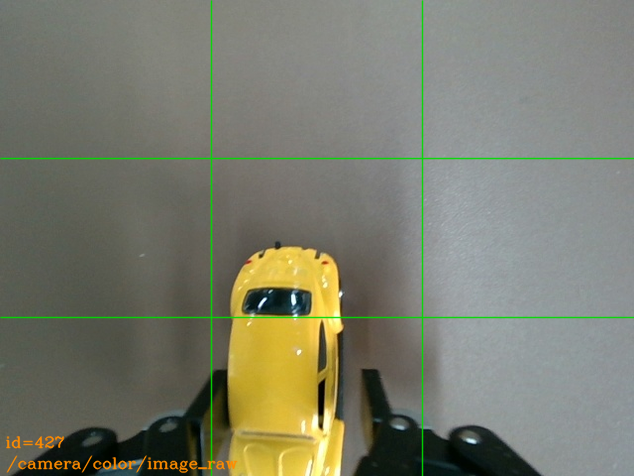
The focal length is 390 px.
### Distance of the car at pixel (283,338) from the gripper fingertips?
~48 mm.

